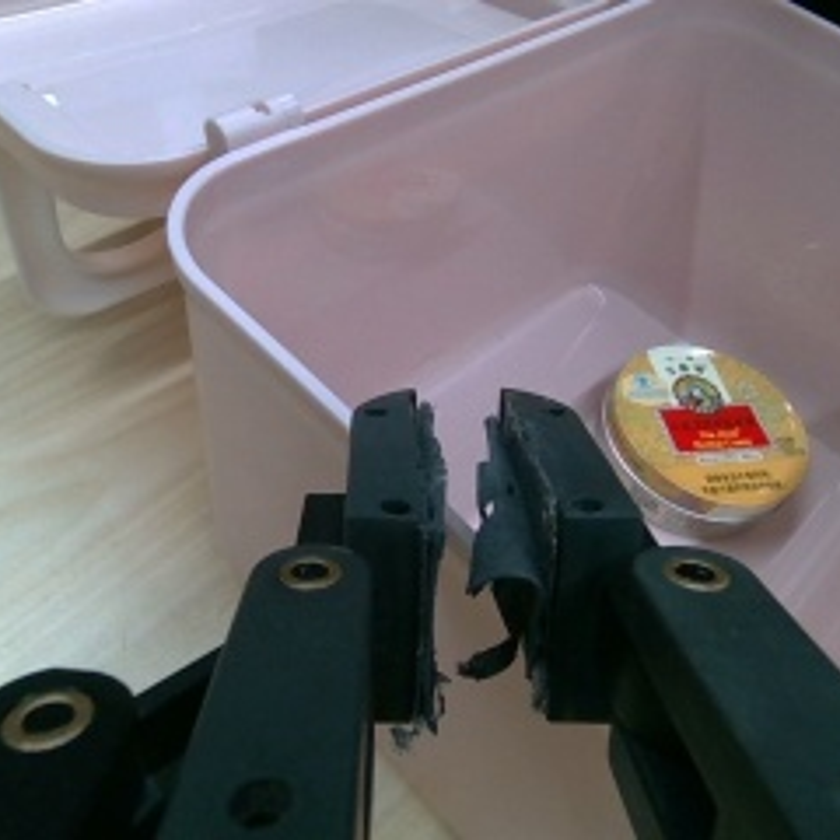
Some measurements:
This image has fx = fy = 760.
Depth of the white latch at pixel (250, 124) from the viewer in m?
0.156 m
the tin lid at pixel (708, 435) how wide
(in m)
0.068 m
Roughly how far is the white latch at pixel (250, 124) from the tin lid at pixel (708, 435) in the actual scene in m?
0.182 m
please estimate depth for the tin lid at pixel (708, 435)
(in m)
0.258 m
